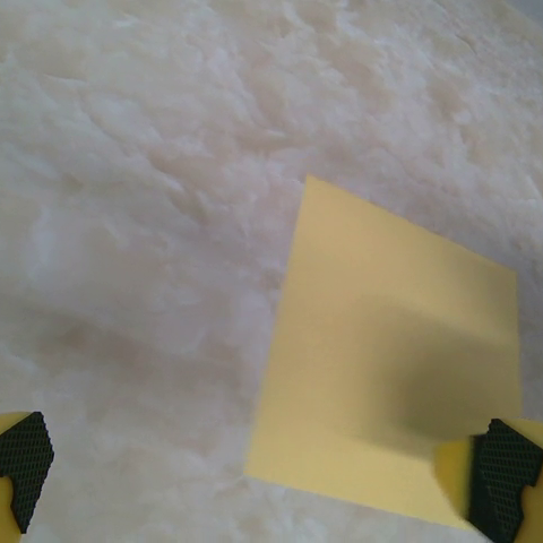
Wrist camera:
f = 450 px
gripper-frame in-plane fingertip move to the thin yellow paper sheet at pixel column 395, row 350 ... right: 8 cm, down: 9 cm
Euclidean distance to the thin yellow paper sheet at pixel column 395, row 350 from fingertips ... 20 cm
